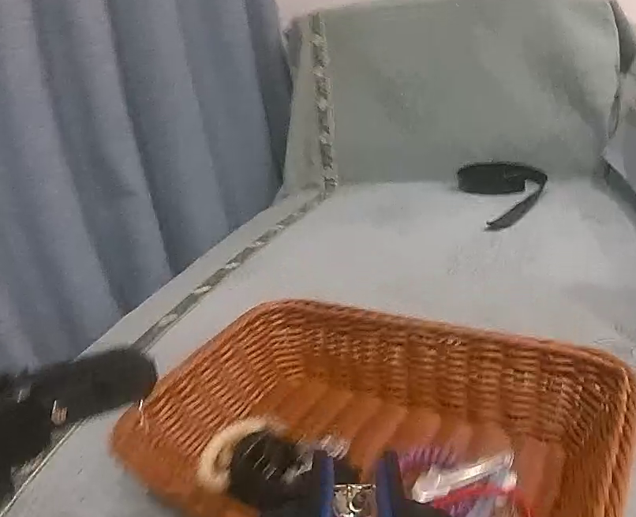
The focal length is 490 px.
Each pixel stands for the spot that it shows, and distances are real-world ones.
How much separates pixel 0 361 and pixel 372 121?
2.900ft

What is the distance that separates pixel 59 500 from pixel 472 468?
309 millimetres

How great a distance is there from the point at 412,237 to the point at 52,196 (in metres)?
0.530

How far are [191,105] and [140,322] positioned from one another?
471 millimetres

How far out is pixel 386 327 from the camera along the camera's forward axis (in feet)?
1.105

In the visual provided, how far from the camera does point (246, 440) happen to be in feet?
0.812

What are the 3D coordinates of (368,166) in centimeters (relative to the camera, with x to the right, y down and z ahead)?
(11.3, -21.2, 110.3)

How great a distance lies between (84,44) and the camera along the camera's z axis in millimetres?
670

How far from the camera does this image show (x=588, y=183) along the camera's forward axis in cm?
88.0

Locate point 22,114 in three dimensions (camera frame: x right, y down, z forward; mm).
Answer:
(-420, -225, 585)

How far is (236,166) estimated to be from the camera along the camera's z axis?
1.106m

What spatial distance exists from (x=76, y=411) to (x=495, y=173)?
0.930 meters

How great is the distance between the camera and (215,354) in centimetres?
34.7

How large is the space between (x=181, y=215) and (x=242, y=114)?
36.8 cm

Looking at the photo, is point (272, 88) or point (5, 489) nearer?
point (5, 489)

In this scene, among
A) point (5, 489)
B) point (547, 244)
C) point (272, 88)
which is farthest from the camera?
point (272, 88)

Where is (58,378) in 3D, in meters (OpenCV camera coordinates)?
(-0.083, 0.034, 0.135)

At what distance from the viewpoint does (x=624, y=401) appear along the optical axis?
211 mm

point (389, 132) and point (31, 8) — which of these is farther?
point (389, 132)

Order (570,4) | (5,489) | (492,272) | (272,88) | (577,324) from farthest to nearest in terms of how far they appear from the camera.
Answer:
(272,88) > (570,4) > (492,272) > (577,324) > (5,489)

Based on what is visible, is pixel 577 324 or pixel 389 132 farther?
pixel 389 132

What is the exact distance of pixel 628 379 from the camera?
22.4 cm

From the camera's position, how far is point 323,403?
0.343m
